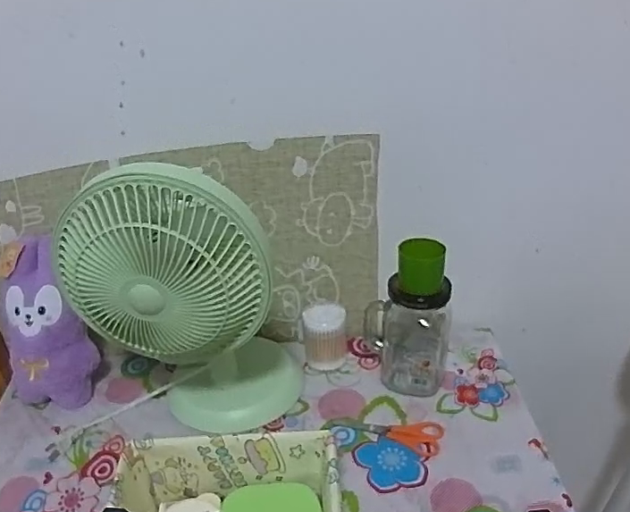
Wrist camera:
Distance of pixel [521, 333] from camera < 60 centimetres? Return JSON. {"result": false}
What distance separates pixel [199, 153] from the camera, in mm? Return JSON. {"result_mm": 647}
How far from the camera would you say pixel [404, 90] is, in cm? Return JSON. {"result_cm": 62.6}
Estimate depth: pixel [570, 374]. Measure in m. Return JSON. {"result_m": 0.835}
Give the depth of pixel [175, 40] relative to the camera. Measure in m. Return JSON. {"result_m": 0.582}
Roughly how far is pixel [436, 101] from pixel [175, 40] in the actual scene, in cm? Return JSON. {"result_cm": 30.8}
